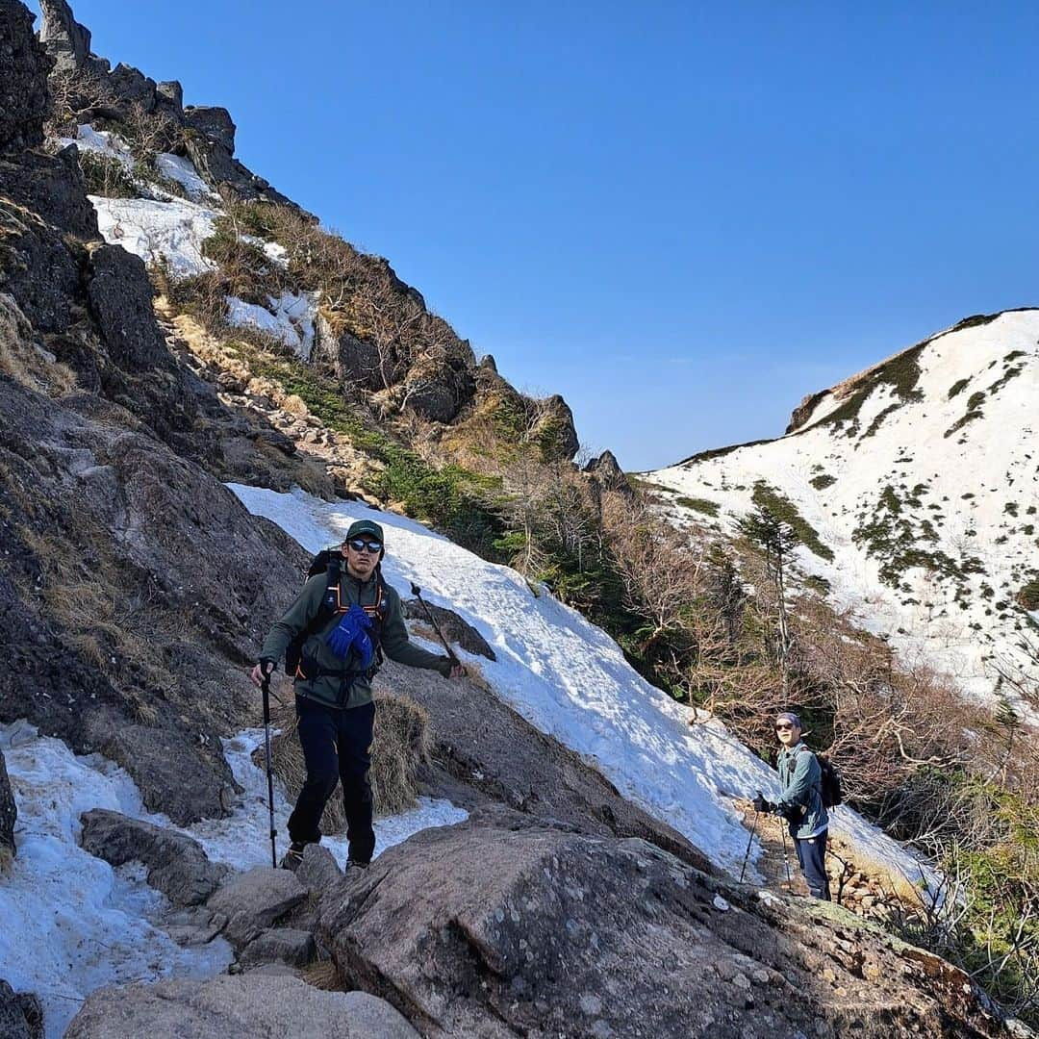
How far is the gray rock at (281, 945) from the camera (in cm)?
293.8
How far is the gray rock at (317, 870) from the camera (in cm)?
393.0
